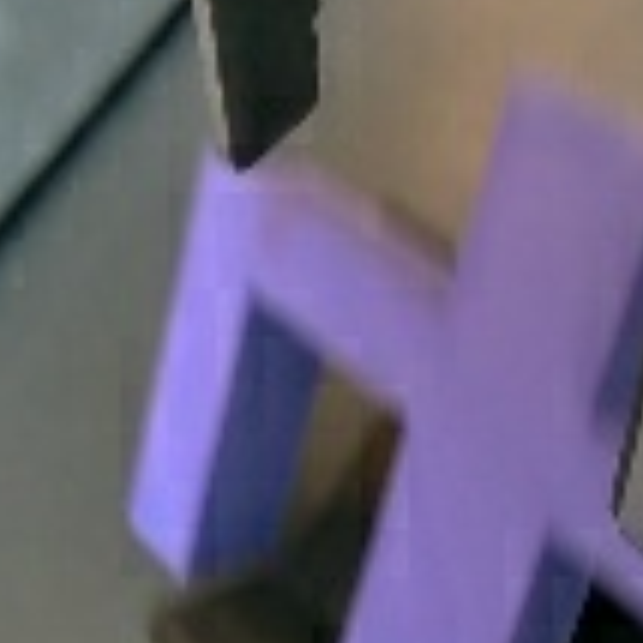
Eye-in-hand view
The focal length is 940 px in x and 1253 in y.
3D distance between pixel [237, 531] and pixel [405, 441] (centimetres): 6
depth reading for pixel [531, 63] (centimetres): 29
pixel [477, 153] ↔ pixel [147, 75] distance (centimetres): 12
